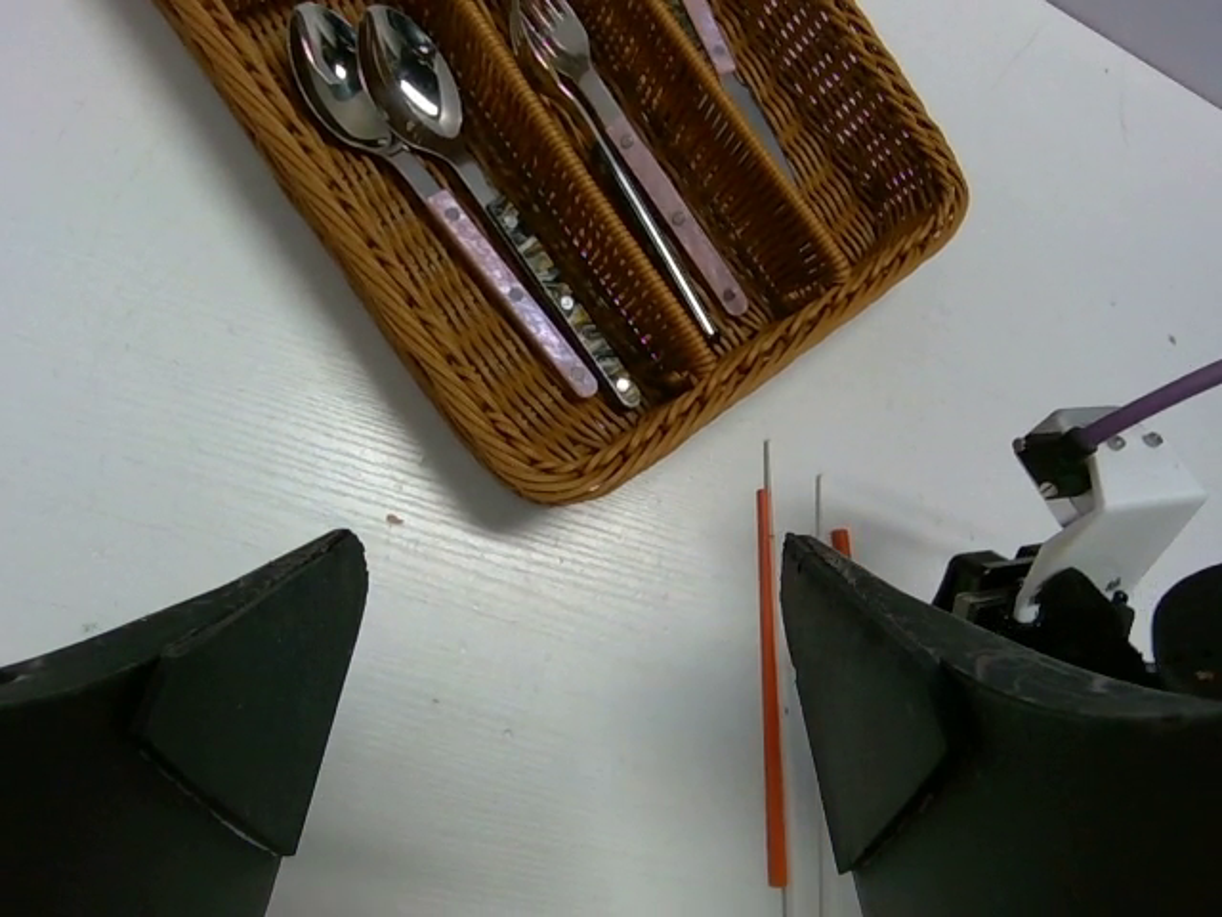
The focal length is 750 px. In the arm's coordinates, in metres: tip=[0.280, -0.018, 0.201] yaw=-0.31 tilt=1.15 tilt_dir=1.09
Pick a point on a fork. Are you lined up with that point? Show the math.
Fork: at (575, 58)
Going straight down, the gripper lands at: (432, 600)
Error right in the picture ≈ 0.051 m
Error up in the picture ≈ 0.266 m
Picture right, in the arm's axes = (cos(yaw), sin(yaw)) = (cos(-0.31), sin(-0.31)) = (0.952, -0.305)
Picture up, in the arm's axes = (-sin(yaw), cos(yaw)) = (0.305, 0.952)
Move = error right × picture right + error up × picture up = 0.051 × (0.952, -0.305) + 0.266 × (0.305, 0.952) = (0.130, 0.238) m
Target = tip + move = (0.280, -0.018) + (0.130, 0.238) = (0.410, 0.220) m
Distance to move = √(0.130² + 0.238²) = 0.271 m
Lined up (within 0.02 m)? 0.271 ≥ 0.02, so no
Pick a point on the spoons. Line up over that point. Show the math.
Spoons: at (384, 98)
Going straight down, the gripper lands at: (432, 600)
Error right in the picture ≈ -0.038 m
Error up in the picture ≈ 0.215 m
Picture right, in the arm's axes = (cos(yaw), sin(yaw)) = (cos(-0.31), sin(-0.31)) = (0.952, -0.305)
Picture up, in the arm's axes = (-sin(yaw), cos(yaw)) = (0.305, 0.952)
Move = error right × picture right + error up × picture up = -0.038 × (0.952, -0.305) + 0.215 × (0.305, 0.952) = (0.029, 0.216) m
Target = tip + move = (0.280, -0.018) + (0.029, 0.216) = (0.309, 0.198) m
Distance to move = √(0.029² + 0.216²) = 0.218 m
Lined up already (within 0.02 m)? 0.218 ≥ 0.02, so no
